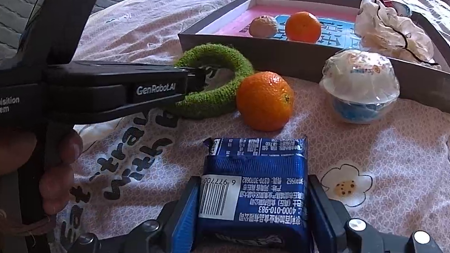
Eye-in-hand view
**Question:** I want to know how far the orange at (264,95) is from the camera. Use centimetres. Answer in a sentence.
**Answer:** From where the picture was taken, the orange at (264,95) is about 14.2 centimetres away.

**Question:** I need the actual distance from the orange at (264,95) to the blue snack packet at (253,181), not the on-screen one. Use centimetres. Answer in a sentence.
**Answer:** In the real scene, the orange at (264,95) and the blue snack packet at (253,181) are separated by 6.1 centimetres, point to point.

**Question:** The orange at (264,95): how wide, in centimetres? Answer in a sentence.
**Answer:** The orange at (264,95) is approximately 3.8 centimetres in width.

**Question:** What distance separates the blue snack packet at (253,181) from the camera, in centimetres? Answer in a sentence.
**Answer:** The blue snack packet at (253,181) has a depth from the camera of 9.9 centimetres.

